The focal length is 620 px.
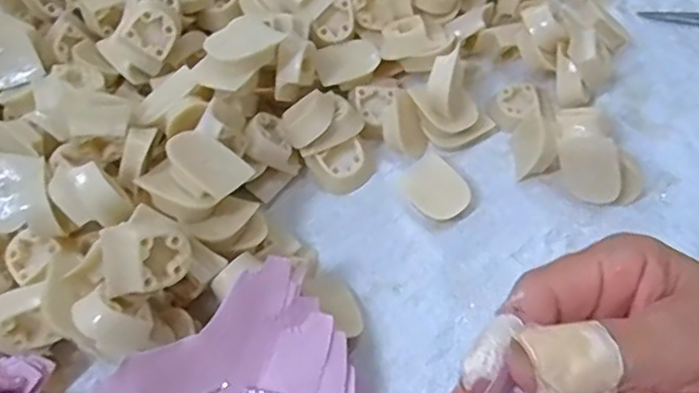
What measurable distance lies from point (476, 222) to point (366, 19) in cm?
16.9

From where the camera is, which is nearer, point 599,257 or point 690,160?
point 599,257

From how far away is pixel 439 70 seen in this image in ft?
1.33

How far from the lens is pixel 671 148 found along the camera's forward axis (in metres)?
0.43

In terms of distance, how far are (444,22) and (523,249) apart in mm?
176

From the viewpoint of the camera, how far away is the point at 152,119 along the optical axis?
1.279 feet

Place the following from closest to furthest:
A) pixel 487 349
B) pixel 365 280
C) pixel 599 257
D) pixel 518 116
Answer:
pixel 487 349, pixel 599 257, pixel 365 280, pixel 518 116

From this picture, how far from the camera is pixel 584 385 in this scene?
177mm

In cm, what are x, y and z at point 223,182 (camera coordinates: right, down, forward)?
(-7.2, -0.8, 35.5)

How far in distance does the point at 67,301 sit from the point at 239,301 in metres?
0.09

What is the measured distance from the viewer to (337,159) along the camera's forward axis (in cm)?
41.8

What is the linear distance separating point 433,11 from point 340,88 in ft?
0.28

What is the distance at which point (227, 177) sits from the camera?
0.36m

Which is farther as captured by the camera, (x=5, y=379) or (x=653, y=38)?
(x=653, y=38)

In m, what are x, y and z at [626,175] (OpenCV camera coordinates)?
(0.175, -0.013, 0.393)

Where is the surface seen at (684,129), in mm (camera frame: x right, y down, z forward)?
(234, -47, 434)

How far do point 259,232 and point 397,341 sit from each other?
0.11m

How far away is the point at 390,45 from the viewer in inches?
17.04

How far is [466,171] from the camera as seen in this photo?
42.9 cm

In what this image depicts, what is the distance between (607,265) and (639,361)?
36 millimetres

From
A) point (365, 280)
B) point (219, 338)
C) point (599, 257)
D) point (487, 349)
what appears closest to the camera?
point (487, 349)

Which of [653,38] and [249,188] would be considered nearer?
[249,188]

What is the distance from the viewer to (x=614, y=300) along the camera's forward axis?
201 millimetres
